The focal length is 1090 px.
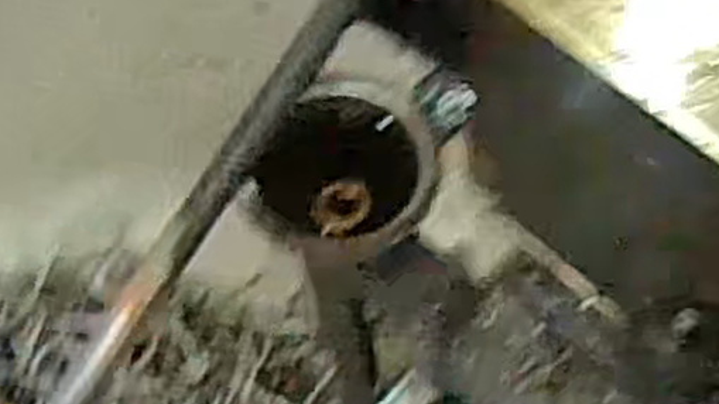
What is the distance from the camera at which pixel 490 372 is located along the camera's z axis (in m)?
0.72

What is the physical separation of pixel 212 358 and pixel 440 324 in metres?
0.69

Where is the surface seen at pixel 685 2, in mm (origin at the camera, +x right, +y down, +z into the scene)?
(142, -87, 459)

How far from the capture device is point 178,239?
1.715ft

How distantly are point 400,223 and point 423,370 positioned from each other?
0.10 meters

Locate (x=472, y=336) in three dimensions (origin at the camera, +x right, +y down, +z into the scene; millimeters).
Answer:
(76, 90, 725)

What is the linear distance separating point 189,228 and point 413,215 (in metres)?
0.23

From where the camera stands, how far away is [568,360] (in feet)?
2.29

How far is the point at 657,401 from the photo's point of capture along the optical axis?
65.8 cm

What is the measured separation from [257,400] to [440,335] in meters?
0.67

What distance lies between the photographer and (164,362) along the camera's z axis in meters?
1.35

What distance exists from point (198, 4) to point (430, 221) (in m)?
1.90

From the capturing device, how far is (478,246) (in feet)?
2.35

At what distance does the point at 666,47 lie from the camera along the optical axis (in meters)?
0.45

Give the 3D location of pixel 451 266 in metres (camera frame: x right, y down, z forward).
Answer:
(0.062, 0.043, 0.728)

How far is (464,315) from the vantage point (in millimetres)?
730

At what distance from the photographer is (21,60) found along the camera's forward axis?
2.28 metres

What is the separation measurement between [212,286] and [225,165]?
2.980 feet
